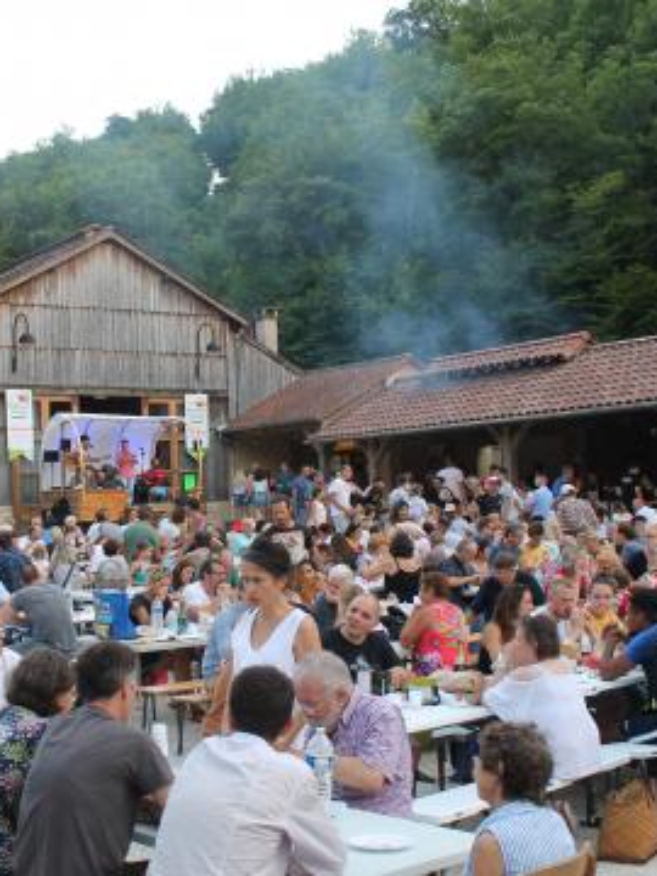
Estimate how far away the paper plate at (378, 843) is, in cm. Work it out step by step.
Edges: (346, 842), (410, 842)
Actual size ≈ 21.9 cm
Size in the image = 410 - 346 = 64 px
Focal length ≈ 1320 px
Distance = focal length × actual size / size in the image = 1320 × 21.9 / 64 = 451.7 cm
